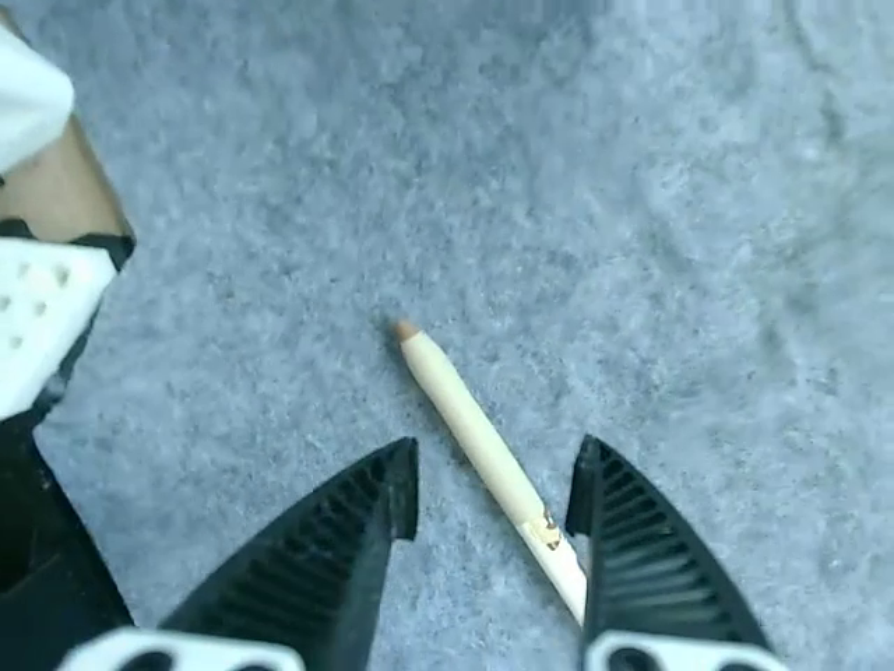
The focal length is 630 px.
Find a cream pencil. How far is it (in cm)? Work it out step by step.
Location: (475, 425)
Endpoints: (480, 475), (511, 455)
Span in pixels = √((511 - 480)² + (475 - 455)²) = 37 px
True span ≈ 1.1 cm
Depth = focal length × true span / span in pixels = 630 × 1.1 / 37 = 18.7 cm
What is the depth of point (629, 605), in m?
0.083
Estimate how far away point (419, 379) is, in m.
0.173
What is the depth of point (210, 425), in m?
0.177
